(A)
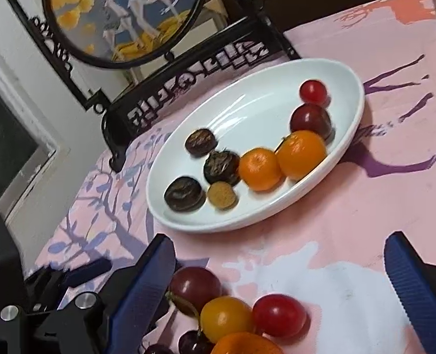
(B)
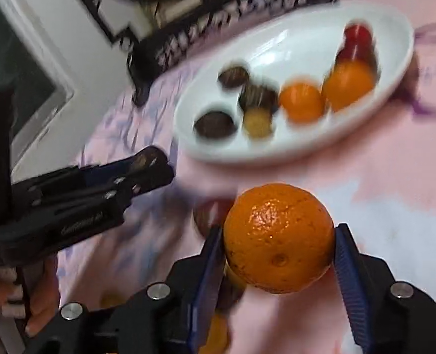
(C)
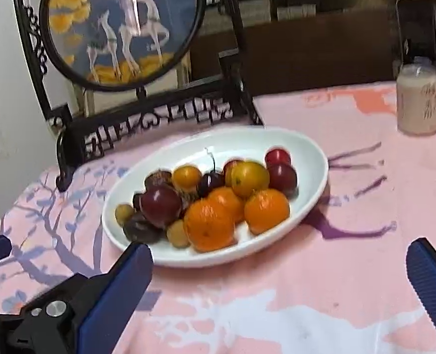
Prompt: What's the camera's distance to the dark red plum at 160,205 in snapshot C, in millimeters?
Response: 279 millimeters

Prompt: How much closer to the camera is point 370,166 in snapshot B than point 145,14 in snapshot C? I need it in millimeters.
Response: 276 millimeters

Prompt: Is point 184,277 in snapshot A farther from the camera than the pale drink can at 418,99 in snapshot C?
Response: No

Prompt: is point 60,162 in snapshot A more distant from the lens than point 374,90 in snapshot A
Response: Yes

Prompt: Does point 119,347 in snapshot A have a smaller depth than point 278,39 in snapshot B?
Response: Yes

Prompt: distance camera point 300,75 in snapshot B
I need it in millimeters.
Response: 303 millimeters

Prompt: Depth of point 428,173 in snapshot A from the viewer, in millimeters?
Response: 181 millimeters

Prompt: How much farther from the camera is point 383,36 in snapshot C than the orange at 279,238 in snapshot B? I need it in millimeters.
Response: 807 millimeters

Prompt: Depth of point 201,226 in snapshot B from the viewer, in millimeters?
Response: 200 millimeters

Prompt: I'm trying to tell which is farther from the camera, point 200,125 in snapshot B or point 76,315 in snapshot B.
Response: Point 200,125 in snapshot B

